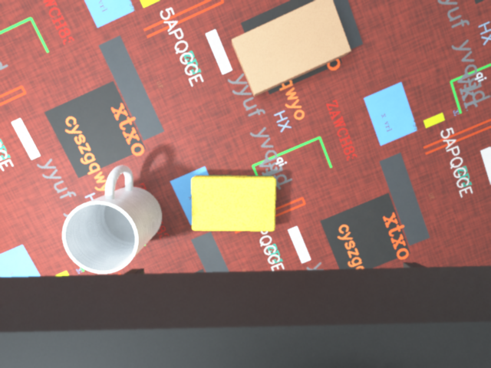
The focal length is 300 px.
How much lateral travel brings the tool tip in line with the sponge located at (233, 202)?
left by 2.7 centimeters
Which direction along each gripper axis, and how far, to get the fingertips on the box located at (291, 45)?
right by 4.7 centimeters, up by 17.5 centimeters and forward by 28.8 centimeters
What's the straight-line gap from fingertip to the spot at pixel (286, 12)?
~38.5 centimeters
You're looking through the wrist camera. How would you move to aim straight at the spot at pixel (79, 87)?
left by 23.9 centimeters and up by 12.7 centimeters
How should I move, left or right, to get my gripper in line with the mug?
left
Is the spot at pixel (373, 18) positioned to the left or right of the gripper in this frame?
right
